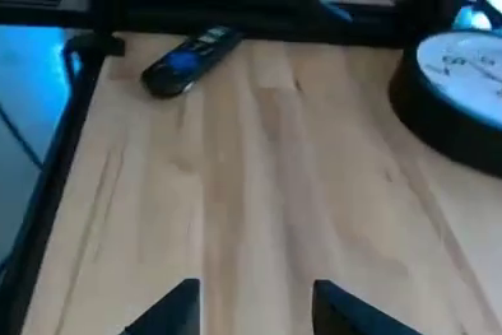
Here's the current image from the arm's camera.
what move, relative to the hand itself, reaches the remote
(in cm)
left: 4.3 cm, up: 6.8 cm, forward: 30.2 cm

